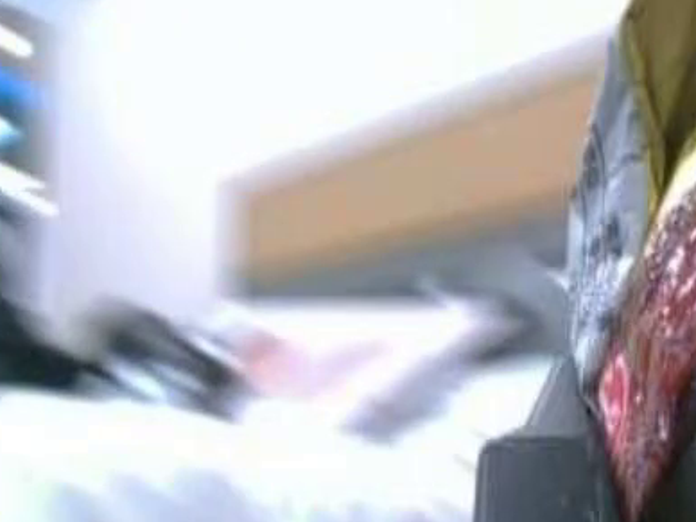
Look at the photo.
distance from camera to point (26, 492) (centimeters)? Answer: 78 centimeters.
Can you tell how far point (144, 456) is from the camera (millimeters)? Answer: 862 millimeters.
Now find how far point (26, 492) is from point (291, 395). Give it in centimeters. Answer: 83 centimeters.
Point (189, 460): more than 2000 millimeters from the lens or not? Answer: No.
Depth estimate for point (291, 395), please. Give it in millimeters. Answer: 1599 millimeters.
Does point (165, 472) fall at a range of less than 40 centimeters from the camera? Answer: No.
